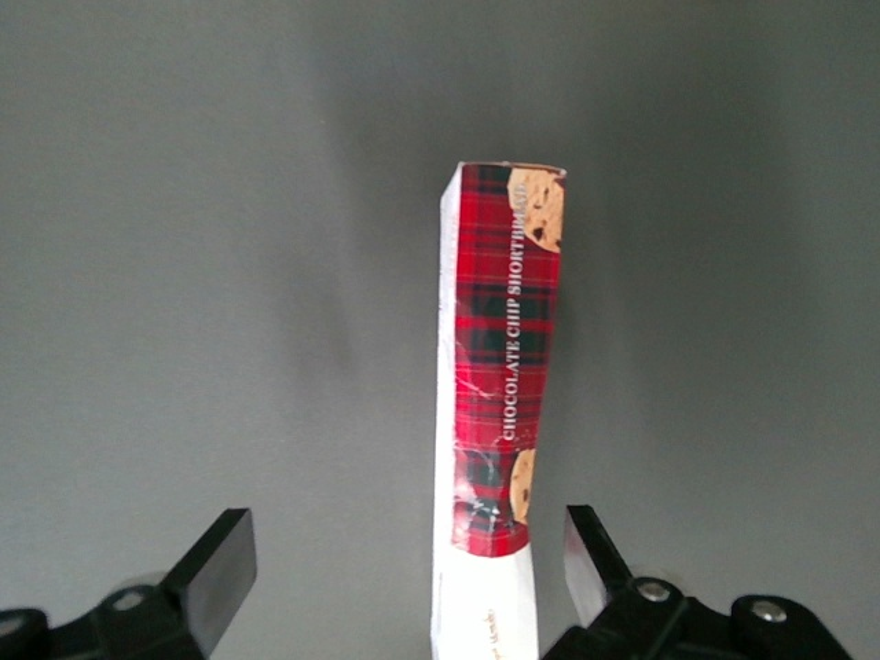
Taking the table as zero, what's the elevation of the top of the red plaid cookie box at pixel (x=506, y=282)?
90 mm.
